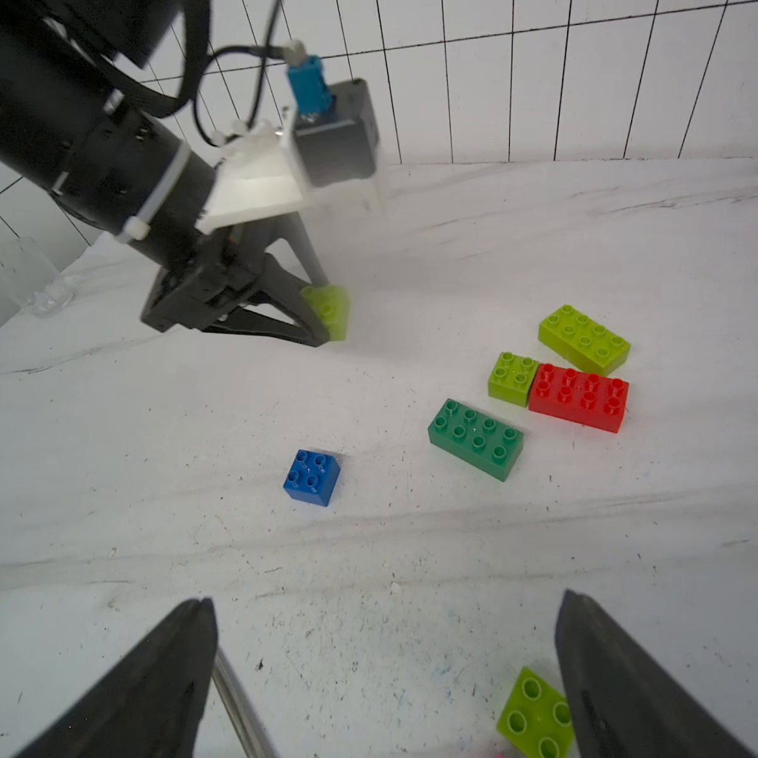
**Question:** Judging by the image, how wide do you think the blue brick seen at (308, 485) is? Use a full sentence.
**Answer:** In reality, the blue brick seen at (308, 485) is 3.5 cm wide.

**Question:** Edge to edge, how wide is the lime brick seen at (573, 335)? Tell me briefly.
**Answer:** The lime brick seen at (573, 335) measures 3.8 cm across.

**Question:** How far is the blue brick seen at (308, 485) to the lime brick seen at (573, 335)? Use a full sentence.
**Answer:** The direct distance between the blue brick seen at (308, 485) and the lime brick seen at (573, 335) works out to 24.0 cm.

